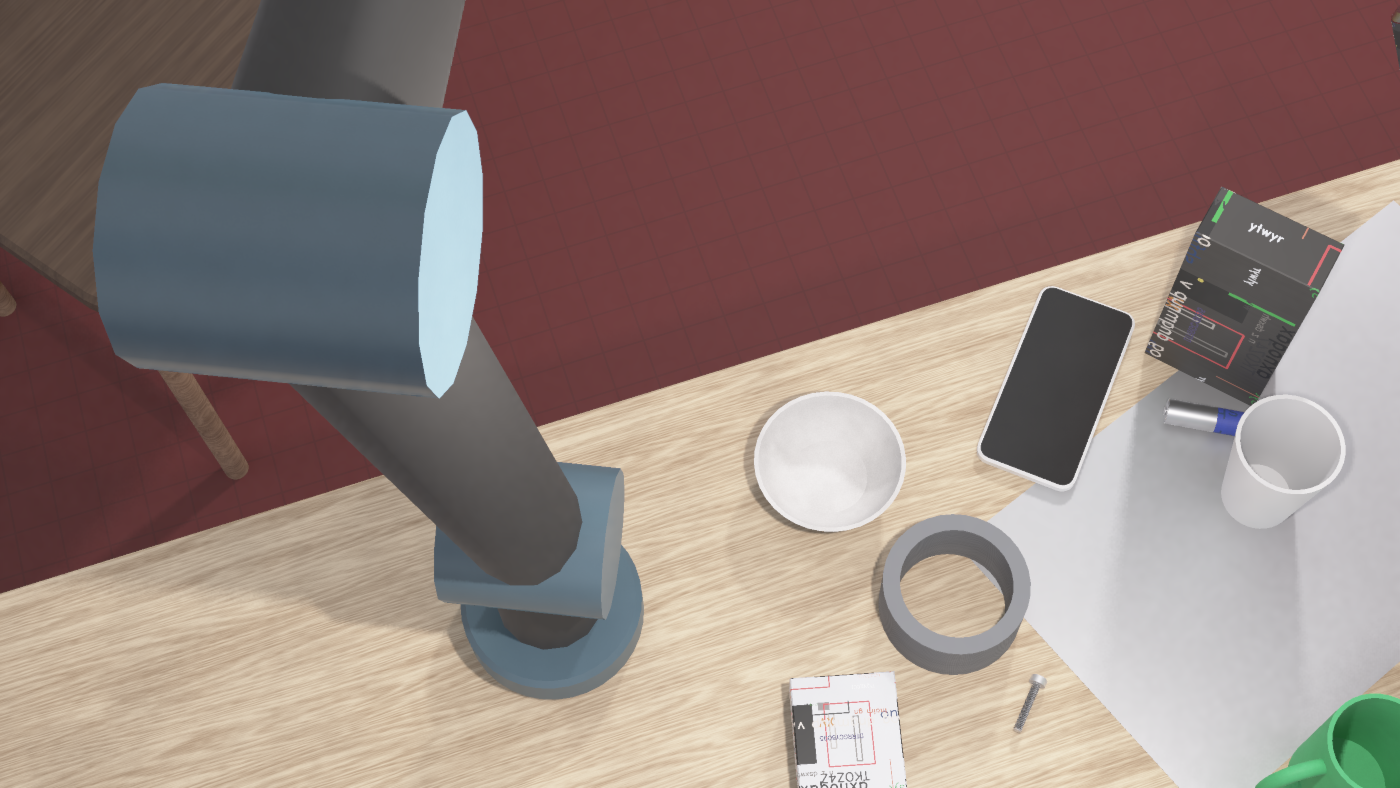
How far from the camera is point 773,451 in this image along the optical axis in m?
1.360

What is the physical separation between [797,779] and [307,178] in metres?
0.771

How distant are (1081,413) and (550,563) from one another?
1.497ft

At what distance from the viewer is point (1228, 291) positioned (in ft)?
4.186

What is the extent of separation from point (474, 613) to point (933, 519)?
0.318 meters

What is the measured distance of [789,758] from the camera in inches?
50.57

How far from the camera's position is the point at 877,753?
1254mm

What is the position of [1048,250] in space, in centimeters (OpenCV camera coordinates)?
(42.9, -17.7, 235.8)

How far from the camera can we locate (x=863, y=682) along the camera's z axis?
1274 mm

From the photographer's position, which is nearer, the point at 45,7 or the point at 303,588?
the point at 303,588

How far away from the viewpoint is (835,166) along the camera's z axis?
2.416 metres

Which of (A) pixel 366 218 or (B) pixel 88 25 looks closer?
(A) pixel 366 218

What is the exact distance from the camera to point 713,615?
1328 millimetres

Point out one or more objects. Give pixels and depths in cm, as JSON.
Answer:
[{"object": "bolt", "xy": [1030, 699], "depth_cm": 128.9}, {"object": "phone", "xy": [1056, 388], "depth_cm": 138.4}]

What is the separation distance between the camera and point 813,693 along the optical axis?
1.271m

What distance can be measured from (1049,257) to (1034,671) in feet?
3.694

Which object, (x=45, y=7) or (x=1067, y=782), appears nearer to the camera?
(x=1067, y=782)

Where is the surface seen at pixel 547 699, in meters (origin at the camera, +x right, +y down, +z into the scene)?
(-0.104, 0.208, 1.306)
